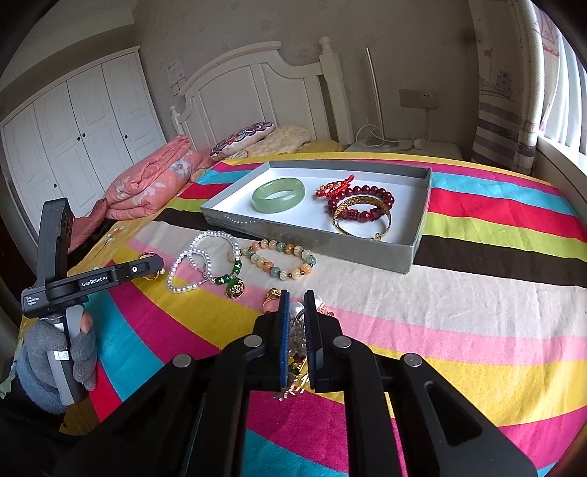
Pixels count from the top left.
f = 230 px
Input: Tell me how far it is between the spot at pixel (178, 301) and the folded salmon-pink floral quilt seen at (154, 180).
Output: Close to 104.8 centimeters.
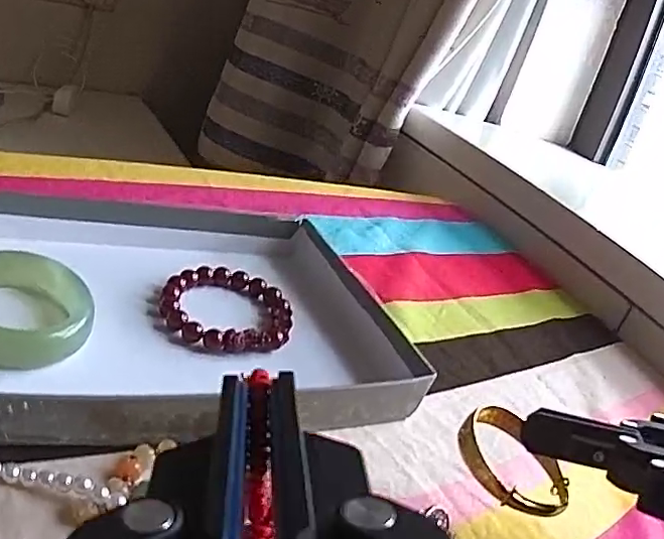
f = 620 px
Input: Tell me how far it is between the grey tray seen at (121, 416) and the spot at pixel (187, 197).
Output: Close to 27.2 centimeters.
